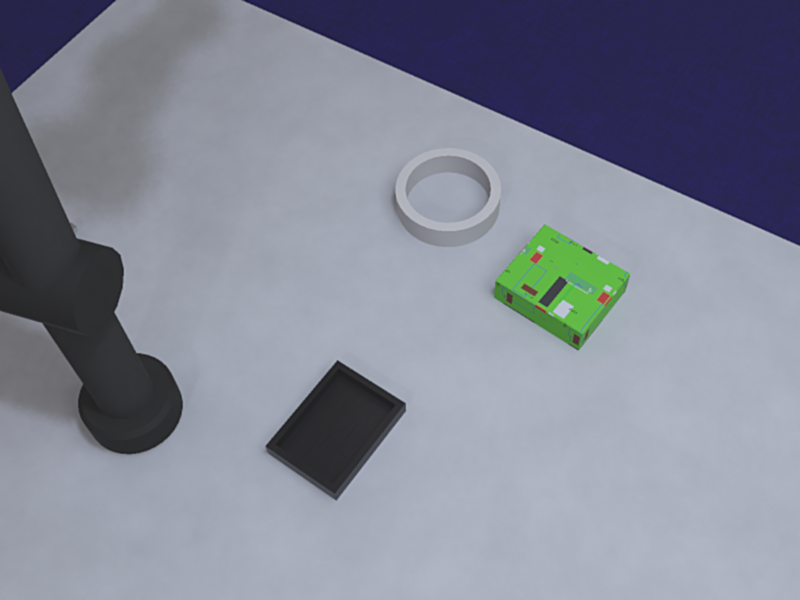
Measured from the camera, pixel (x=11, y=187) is 52.6 centimeters away.
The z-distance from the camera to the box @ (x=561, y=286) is 80.7 centimeters.
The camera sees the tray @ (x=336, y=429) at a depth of 77.4 centimeters.
